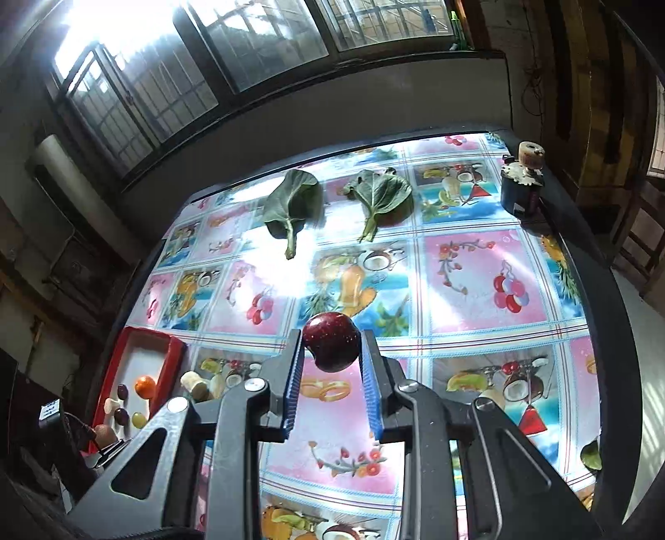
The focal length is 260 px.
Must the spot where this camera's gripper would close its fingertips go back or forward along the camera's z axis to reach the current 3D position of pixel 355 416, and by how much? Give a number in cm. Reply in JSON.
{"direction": "forward", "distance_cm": 7.1}

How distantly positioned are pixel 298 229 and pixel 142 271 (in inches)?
18.40

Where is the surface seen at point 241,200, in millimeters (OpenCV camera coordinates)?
(-185, -155, 500)

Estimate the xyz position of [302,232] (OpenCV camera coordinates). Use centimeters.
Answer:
(-4.0, -6.2, 37.9)

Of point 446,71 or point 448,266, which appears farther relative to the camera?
point 446,71

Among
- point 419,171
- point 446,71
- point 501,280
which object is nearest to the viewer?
point 501,280

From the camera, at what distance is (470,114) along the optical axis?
88.3 centimetres

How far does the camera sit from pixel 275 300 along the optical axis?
314 mm

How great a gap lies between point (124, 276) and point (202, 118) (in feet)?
3.677

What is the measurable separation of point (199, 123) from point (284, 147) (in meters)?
0.588

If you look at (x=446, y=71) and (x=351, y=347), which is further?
(x=446, y=71)

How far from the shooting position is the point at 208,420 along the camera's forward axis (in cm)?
6.4

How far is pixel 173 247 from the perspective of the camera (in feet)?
1.744

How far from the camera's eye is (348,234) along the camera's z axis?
34.1 cm

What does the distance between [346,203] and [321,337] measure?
12.05 inches

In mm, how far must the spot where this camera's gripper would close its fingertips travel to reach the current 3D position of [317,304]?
160

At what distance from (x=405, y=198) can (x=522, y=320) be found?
218 mm

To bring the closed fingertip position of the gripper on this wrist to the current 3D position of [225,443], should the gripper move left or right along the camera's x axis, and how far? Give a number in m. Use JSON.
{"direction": "left", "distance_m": 0.028}

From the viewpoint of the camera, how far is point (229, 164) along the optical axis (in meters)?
1.231

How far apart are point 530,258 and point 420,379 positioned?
0.182m

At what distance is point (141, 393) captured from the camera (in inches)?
10.27

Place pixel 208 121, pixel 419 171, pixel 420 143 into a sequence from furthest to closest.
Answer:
pixel 208 121, pixel 420 143, pixel 419 171

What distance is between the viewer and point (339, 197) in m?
0.395

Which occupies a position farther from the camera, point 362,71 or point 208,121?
point 208,121

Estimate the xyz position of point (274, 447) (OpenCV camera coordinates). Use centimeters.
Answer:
(-5.3, 16.8, 20.2)

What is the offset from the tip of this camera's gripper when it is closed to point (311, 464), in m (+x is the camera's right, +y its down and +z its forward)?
(-0.017, 0.134, 0.053)

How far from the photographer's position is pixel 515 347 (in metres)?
0.178
